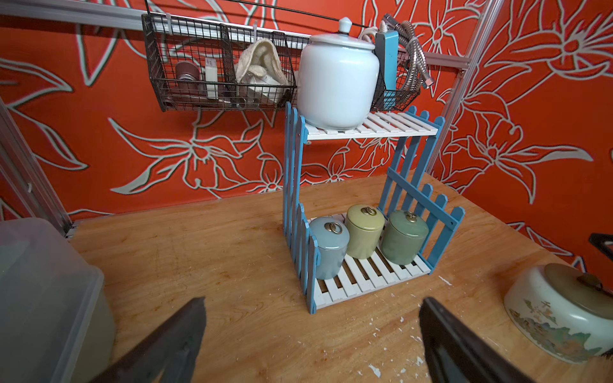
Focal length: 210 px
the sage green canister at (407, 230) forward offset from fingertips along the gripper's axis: 28.6 centimeters
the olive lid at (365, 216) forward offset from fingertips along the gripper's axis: 30.7 centimeters
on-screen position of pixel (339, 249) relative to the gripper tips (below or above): above
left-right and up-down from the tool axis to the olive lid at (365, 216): 11.4 centimeters to the right, 16.6 centimeters down
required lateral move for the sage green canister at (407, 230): right
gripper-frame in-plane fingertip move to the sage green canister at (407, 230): 19.7 centimeters to the right, 18.4 centimeters down
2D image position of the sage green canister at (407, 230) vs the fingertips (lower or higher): higher
